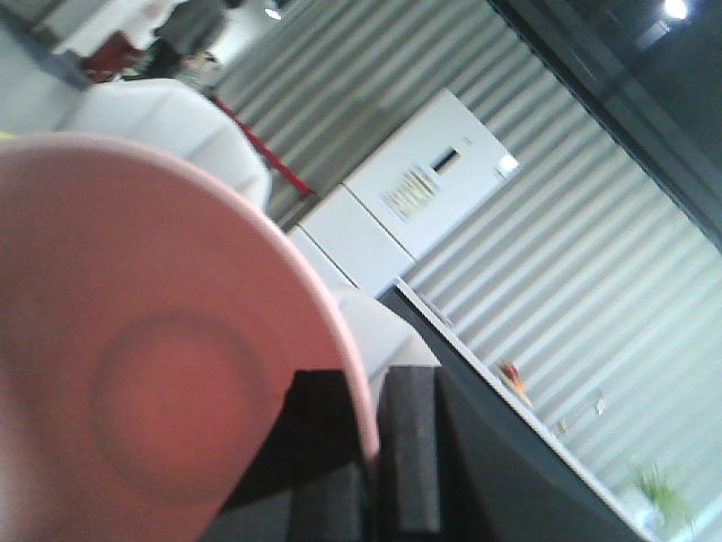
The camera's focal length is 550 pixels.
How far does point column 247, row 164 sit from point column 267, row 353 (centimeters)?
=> 133.5 cm
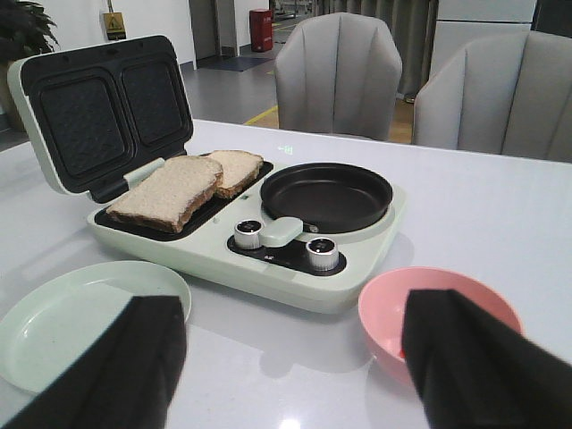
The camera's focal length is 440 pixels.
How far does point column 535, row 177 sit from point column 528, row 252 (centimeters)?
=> 24.8 cm
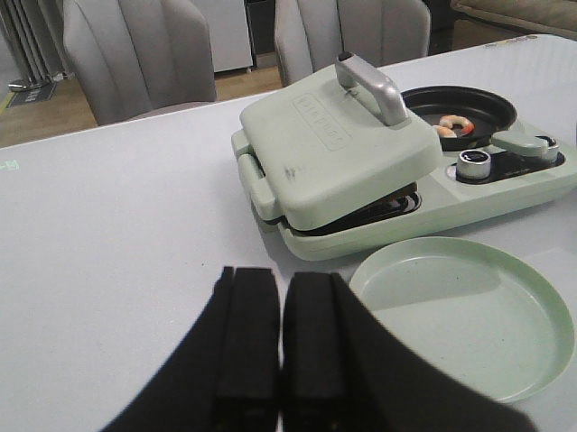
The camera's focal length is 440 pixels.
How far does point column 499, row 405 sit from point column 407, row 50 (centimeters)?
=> 141.8 cm
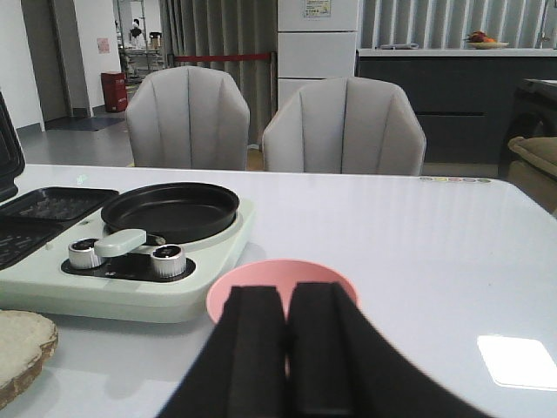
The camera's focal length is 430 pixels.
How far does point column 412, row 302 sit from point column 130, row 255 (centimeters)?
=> 30.3 cm
